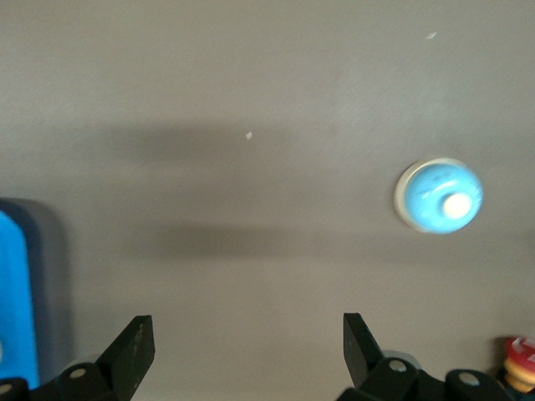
to reach the blue bell the gripper should move how much each direction in its frame
[A] right 14 centimeters, down 5 centimeters, forward 9 centimeters
[B] right 14 centimeters, up 5 centimeters, forward 9 centimeters
[C] left 14 centimeters, down 5 centimeters, forward 9 centimeters
[D] left 14 centimeters, up 5 centimeters, forward 9 centimeters
B
